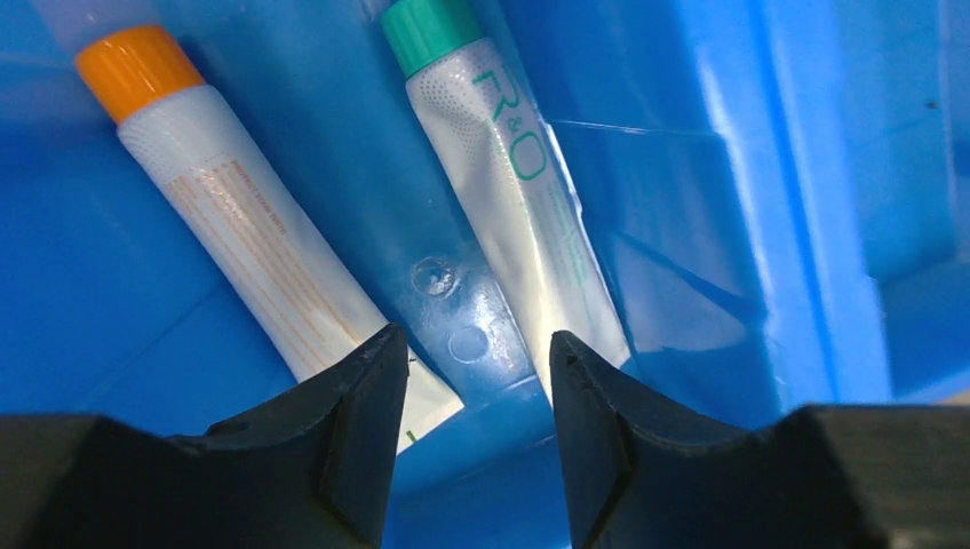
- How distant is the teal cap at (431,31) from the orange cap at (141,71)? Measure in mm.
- Best guess: 82 mm.
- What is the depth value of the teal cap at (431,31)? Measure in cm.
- About 14.5 cm.
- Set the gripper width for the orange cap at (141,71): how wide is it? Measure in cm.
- 2.7 cm
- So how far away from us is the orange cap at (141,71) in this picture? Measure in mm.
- Looks like 136 mm.
